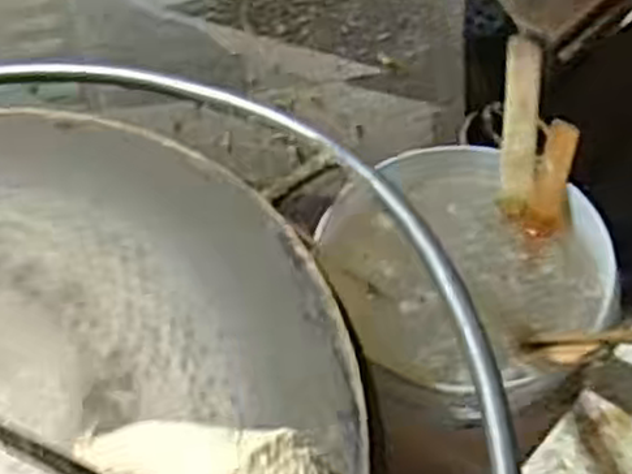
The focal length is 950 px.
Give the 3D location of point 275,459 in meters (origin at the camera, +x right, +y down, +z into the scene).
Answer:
(-0.021, 0.120, 0.539)

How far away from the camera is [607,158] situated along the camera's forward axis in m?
1.894

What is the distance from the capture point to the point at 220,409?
62.6cm

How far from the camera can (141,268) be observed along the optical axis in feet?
2.299

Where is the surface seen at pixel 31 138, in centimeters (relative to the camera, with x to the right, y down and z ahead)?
(-23.1, -8.3, 79.1)

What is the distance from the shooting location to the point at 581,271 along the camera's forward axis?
35.25 inches

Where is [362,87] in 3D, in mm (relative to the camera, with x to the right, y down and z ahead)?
(55, -172, 1075)

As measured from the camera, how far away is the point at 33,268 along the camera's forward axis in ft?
2.312

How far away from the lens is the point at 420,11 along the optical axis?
1.005 meters

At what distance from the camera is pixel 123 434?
59.3cm

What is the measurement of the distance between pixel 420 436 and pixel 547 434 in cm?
11.1

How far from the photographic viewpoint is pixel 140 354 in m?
0.657

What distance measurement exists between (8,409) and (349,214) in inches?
15.94

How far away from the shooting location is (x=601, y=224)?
0.904 meters
